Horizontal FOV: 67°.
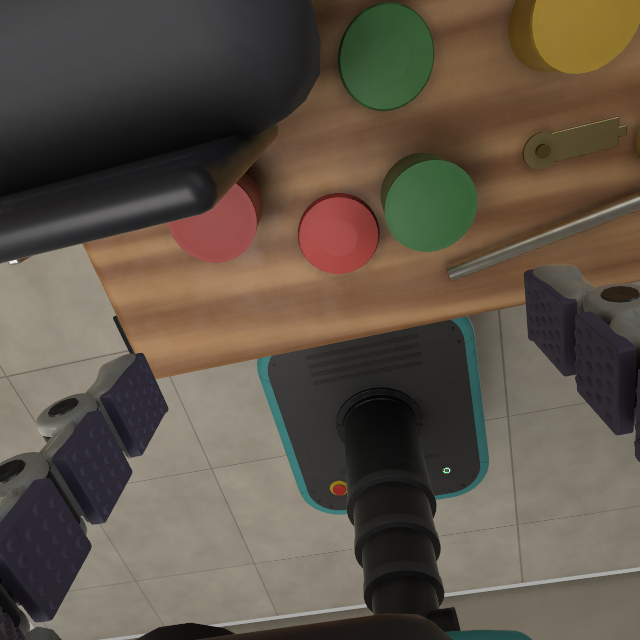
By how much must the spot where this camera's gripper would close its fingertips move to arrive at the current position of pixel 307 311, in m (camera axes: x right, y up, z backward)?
(-0.015, 0.015, -0.273)

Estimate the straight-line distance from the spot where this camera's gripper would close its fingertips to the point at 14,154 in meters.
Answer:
0.123

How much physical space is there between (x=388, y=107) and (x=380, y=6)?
0.200 ft

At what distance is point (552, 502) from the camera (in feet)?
5.013

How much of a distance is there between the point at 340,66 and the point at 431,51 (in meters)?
0.062

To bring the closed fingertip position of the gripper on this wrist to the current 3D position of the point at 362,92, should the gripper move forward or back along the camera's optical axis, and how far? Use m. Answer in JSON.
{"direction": "forward", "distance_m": 0.186}

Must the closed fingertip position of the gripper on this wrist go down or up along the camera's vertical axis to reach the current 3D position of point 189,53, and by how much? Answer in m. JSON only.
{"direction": "up", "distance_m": 0.086}

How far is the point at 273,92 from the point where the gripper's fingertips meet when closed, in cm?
8.4

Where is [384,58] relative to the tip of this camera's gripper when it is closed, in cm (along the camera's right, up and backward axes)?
(3.9, 18.3, -17.4)

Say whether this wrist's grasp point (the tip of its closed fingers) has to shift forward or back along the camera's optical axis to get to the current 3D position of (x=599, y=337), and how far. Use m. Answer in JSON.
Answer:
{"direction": "back", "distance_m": 0.048}

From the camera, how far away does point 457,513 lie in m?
1.557

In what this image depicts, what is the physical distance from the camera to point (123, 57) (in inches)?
5.58

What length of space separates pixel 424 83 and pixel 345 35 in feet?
0.204

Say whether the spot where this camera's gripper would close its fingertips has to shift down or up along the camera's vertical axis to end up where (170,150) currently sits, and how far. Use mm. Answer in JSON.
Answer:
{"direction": "up", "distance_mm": 67}

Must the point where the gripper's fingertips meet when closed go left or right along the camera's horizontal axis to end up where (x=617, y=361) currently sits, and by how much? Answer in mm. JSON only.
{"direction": "right", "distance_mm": 55}

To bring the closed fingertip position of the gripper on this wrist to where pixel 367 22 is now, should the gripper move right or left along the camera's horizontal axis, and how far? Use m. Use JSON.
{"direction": "right", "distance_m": 0.027}

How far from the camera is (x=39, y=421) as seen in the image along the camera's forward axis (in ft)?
0.408

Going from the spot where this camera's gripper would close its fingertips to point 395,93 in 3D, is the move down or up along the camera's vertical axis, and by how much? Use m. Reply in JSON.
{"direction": "up", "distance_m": 0.165}

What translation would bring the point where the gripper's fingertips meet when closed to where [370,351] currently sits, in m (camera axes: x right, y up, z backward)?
(0.103, -0.059, -0.868)

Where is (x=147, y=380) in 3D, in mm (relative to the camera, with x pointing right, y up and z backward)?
(-54, -19, -150)
